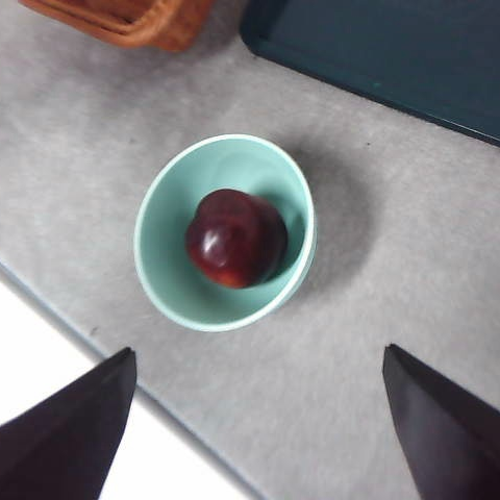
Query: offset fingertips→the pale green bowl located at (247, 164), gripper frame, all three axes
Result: Left by 0.9 centimetres; up by 1.1 centimetres; forward by 21.0 centimetres.
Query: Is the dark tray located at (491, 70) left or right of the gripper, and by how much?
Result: Right by 14.1 centimetres.
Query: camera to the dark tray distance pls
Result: 28.8 centimetres.
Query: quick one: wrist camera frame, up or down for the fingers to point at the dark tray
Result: Up.
